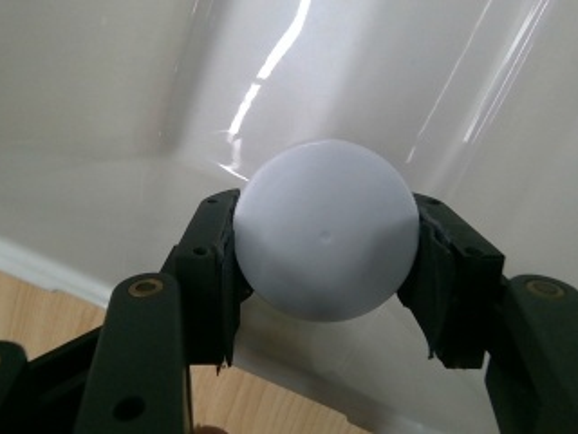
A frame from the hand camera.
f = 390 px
How far would I have to move to get from the white ball located at (327, 239) to the surface at (18, 228) in a straight line? [inches] Digits only. 3.0
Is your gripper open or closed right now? Partly open, around a round object
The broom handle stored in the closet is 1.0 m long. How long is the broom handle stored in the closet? The broom handle is 1.0 m long.
I'd like to know the distance between the surface at (367, 245) and the surface at (56, 395). [inches] Digits only. 2.6
Of the white ball located at (327, 239) and the surface at (461, 66), which has the smaller depth? white ball located at (327, 239)
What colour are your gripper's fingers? Black
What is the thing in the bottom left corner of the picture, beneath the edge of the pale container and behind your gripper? A wood-grain surface
